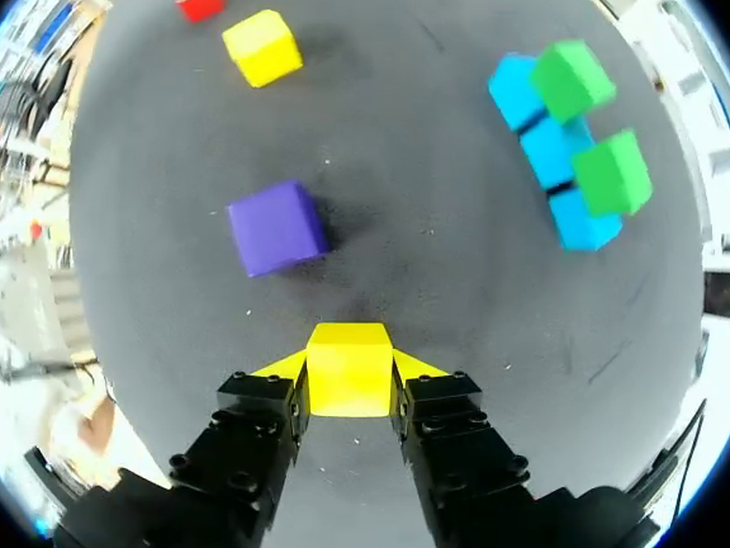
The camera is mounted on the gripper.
From where the camera stands, is the surface at [421, 363] or the surface at [525, 307] closer?
Answer:
the surface at [421, 363]
The surface at [548, 193] is how far from the camera in inches?
Answer:
4.7 inches
In this picture, how far from the camera is the surface at [496, 197] in inches?
Answer:
4.7 inches
At what distance from the camera does the surface at [359, 397] appear in inches?
Answer:
3.4 inches
How far into the scene is the surface at [327, 476], counting from the camera in inches?
Answer:
5.3 inches
From this vantage point, how far off is the surface at [279, 287] in inches?
Answer:
4.9 inches
How far off is the surface at [421, 363] from the surface at [525, 307] in inches?
Answer:
3.0 inches
Roughly how far is the surface at [279, 287] from the surface at [496, 197] in the actual scene in inches?
Answer:
4.6 inches
